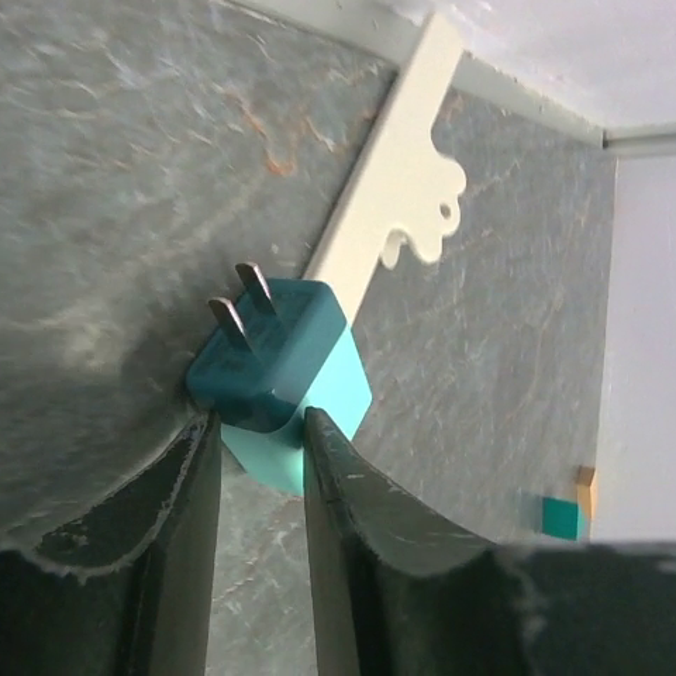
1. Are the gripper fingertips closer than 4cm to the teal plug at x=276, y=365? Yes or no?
Yes
